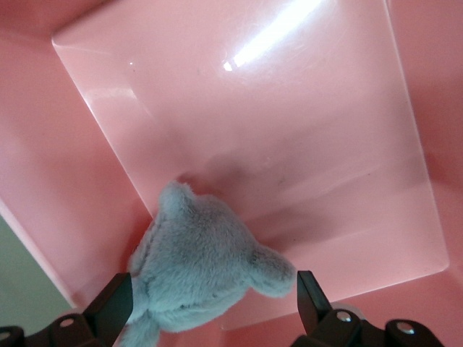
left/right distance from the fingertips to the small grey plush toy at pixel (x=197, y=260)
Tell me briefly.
1 cm left, roughly.
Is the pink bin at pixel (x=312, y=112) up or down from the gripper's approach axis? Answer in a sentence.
Move up.
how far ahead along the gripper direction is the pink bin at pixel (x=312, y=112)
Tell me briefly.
5 cm or so.
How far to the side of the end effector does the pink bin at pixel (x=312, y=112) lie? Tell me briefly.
Roughly 7 cm right.
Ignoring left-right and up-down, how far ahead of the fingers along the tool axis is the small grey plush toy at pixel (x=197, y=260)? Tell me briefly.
Something like 1 cm.
